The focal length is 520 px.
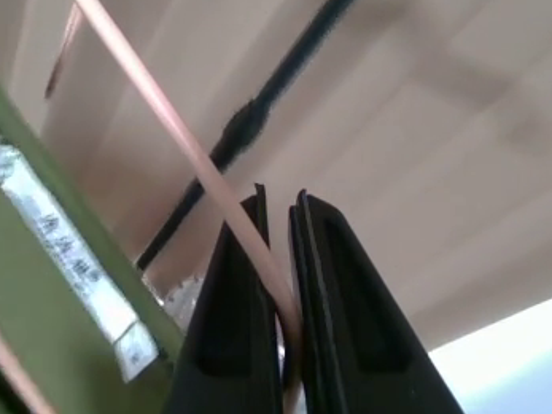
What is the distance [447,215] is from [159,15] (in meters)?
0.59

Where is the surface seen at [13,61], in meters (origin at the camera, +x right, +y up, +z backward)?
(-0.399, 0.221, -0.763)

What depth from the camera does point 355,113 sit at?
790 millimetres

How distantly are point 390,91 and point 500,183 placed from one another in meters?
0.26

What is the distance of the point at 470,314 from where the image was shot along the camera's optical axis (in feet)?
3.64

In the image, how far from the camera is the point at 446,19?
0.66 metres

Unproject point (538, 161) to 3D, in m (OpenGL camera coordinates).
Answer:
(0.400, 0.068, -0.810)

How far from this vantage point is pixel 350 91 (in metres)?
0.76

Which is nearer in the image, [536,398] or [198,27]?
[198,27]

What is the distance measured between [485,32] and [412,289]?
0.59 metres

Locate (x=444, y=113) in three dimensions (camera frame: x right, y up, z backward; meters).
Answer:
(0.247, 0.136, -0.778)

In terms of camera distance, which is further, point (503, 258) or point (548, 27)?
point (503, 258)

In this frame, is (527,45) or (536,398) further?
(536,398)

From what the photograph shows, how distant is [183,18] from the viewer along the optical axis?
67.8cm

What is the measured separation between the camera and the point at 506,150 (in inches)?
32.18

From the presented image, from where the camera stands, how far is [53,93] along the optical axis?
0.81 m

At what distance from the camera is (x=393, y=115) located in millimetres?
787

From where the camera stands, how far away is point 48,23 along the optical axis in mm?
704

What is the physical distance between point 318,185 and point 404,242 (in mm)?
234

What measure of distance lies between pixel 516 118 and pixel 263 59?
37.9cm

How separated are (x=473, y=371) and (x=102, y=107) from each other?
0.90 metres
